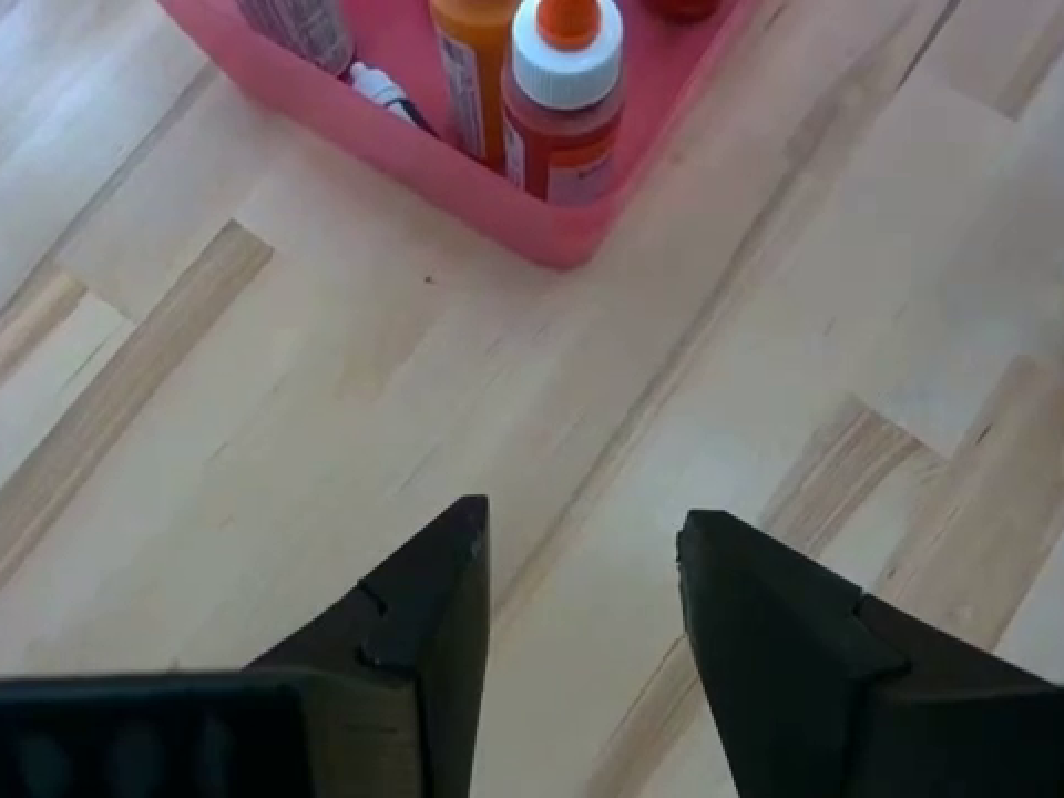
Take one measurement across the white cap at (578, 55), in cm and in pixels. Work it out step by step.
Actual size ≈ 2.5 cm
Edge pixels: (513, 55), (619, 55)
Size in pixels = 619 - 513 = 106 px
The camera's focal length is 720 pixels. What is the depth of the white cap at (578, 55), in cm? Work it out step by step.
Distance = focal length * actual size / size in pixels = 720 * 2.5 / 106 = 17.0 cm
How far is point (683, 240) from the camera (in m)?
0.26
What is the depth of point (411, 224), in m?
0.27
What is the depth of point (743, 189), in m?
0.27
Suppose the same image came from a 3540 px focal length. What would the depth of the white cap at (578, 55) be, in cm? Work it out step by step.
Distance = focal length * actual size / size in pixels = 3540 * 2.5 / 106 = 83.5 cm
